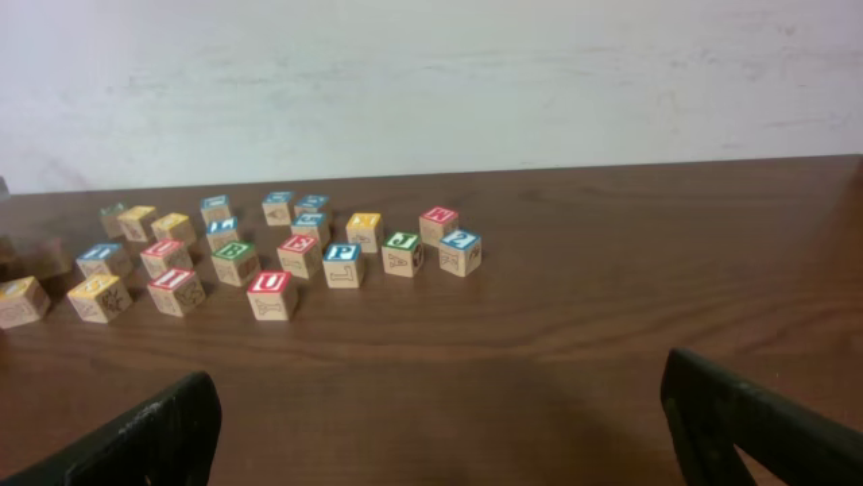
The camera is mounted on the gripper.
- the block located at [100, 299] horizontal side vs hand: left
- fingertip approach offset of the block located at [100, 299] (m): 0.246
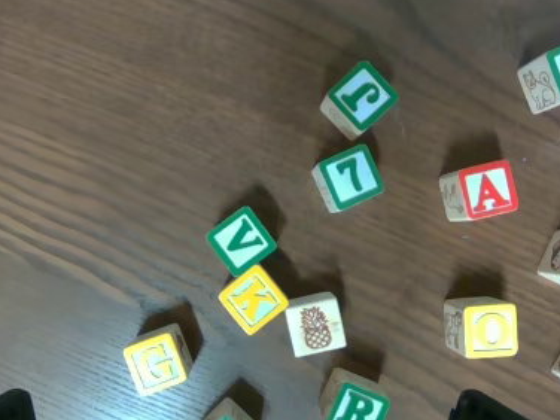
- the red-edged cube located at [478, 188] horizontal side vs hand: right
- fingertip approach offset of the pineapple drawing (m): 0.156
